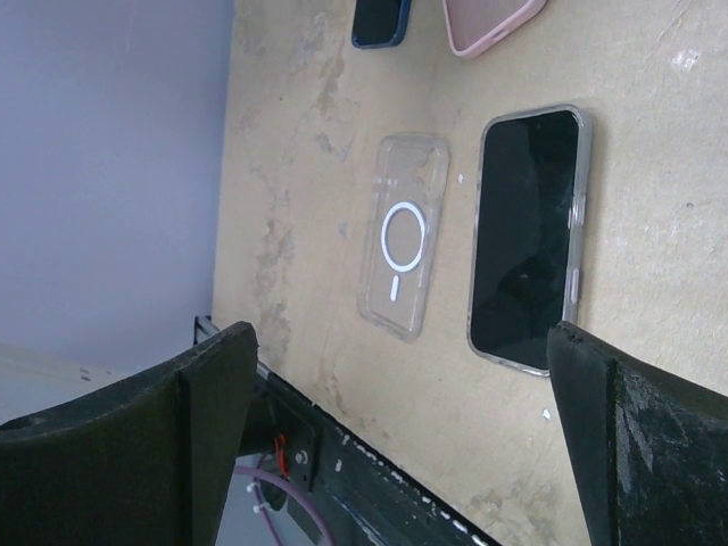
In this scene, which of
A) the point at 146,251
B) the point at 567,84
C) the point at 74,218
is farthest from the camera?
the point at 146,251

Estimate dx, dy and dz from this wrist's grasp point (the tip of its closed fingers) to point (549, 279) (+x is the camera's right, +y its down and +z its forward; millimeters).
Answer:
(92, -14, 119)

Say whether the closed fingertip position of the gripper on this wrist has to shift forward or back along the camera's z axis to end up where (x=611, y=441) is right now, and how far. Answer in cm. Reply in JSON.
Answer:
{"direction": "back", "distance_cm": 5.0}

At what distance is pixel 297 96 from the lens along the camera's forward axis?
54.0 centimetres

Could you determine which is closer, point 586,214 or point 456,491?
point 586,214

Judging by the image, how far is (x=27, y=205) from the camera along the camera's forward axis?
0.65 metres

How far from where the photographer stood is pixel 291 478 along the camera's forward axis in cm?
51.9

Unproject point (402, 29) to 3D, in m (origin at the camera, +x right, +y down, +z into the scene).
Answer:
(0.031, -0.194, 0.393)

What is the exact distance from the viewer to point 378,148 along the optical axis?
419mm

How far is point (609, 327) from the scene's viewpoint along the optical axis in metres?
0.25

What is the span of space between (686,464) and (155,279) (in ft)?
2.50

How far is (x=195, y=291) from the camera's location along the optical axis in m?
0.78

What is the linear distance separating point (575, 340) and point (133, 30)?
0.73 metres

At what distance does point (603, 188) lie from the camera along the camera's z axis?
254mm

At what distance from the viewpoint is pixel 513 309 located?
0.29 meters

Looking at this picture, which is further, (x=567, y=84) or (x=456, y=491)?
(x=456, y=491)

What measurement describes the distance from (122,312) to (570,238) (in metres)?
0.66

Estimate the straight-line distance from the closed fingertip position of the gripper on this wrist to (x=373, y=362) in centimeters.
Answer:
28.1

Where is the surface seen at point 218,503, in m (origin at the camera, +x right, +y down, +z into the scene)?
(-0.035, 0.055, 0.120)

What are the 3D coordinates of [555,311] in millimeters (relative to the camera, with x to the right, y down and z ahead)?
(106, 21, 264)

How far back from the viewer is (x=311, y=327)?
0.51 m

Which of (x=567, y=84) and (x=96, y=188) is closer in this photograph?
(x=567, y=84)

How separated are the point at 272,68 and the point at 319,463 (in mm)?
443

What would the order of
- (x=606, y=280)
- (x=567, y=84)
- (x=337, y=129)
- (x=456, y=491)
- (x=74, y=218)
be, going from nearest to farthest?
1. (x=606, y=280)
2. (x=567, y=84)
3. (x=456, y=491)
4. (x=337, y=129)
5. (x=74, y=218)

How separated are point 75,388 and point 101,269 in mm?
341

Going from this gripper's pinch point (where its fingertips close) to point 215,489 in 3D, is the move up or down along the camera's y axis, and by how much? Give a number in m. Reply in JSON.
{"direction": "down", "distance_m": 0.034}

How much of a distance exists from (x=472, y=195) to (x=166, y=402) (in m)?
0.27
